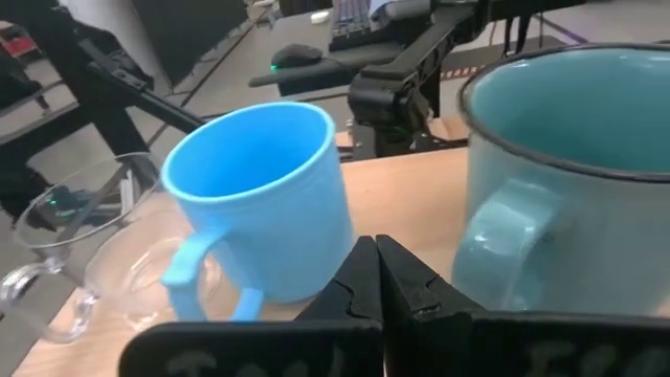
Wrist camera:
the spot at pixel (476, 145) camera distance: 13.8 cm.
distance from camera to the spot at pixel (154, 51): 321.0 cm.
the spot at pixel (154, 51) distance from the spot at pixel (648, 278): 384.1 cm.
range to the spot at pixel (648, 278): 12.8 cm.
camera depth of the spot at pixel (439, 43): 47.4 cm.
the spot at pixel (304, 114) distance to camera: 18.6 cm.
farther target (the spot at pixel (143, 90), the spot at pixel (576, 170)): The spot at pixel (143, 90).
